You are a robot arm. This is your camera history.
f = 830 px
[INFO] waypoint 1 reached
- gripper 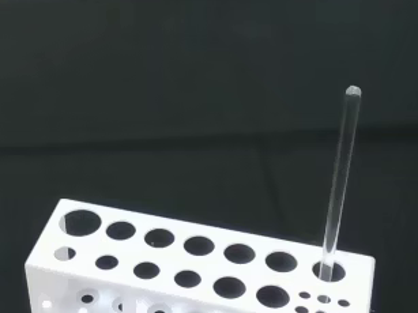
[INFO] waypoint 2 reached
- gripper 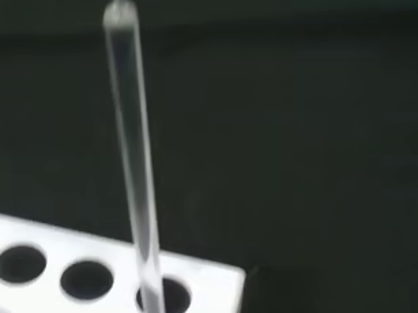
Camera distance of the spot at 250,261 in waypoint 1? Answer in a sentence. That's 0.567 m.
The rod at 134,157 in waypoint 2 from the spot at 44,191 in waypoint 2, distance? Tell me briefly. About 0.247 m, straight-line.
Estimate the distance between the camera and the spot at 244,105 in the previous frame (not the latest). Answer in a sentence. The depth is 0.860 m.
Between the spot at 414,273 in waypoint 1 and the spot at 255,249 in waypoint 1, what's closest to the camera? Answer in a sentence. The nearer one is the spot at 255,249 in waypoint 1.
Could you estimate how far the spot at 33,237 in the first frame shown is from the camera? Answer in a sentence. The spot at 33,237 in the first frame shown sits about 0.697 m away.
